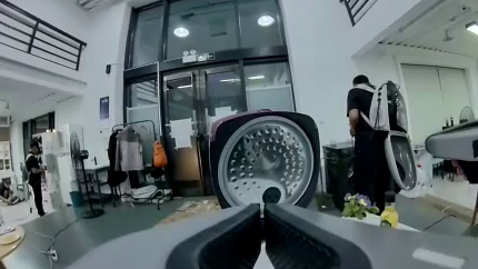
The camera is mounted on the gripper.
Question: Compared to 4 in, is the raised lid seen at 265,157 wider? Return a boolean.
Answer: true

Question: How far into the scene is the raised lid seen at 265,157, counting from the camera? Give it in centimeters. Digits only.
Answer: 35.4

